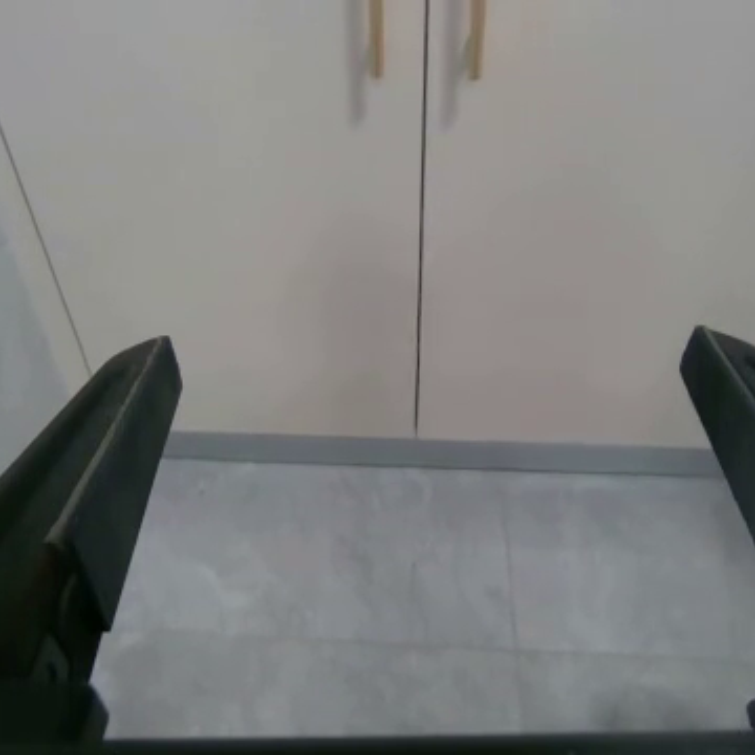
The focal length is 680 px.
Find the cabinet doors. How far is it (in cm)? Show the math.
Pixel: (240, 191)
Edges: (38, 218), (422, 218)
Size in the image = 422 − 38 = 384 px
Physical size ≈ 38.6 cm
Depth = focal length × physical size / size in the image = 680 × 38.6 / 384 = 68.4 cm
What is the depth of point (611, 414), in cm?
83.7
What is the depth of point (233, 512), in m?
0.921
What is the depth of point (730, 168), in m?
0.615
